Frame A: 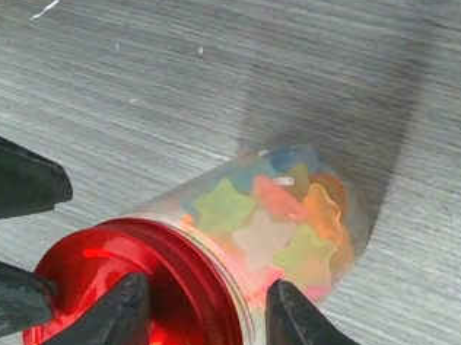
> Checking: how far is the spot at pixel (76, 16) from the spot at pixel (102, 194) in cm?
8.5 centimetres
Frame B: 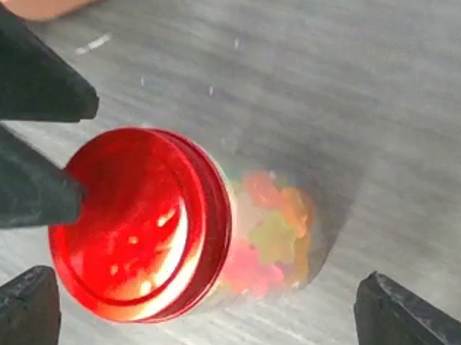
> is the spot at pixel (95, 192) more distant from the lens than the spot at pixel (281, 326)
No
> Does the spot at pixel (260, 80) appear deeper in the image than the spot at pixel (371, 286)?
Yes
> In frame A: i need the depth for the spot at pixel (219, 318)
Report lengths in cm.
14.9 centimetres
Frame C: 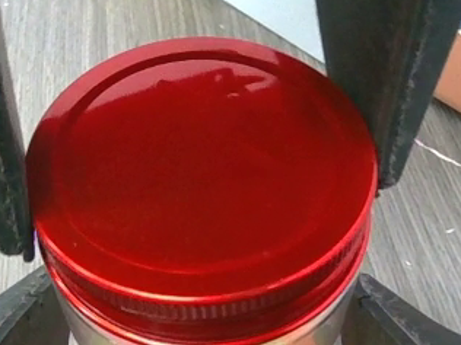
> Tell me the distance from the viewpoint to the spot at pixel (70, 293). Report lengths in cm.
10.5 centimetres
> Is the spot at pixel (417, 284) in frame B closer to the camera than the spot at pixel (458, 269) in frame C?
No
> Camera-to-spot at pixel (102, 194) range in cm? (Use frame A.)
31.3 centimetres
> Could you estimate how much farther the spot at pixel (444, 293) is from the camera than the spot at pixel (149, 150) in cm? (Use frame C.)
12.1 centimetres
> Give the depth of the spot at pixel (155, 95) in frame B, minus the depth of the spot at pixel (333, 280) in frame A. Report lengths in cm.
11.9 centimetres
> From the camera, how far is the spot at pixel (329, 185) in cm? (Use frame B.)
29.7 centimetres
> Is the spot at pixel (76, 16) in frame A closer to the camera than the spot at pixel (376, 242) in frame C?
No
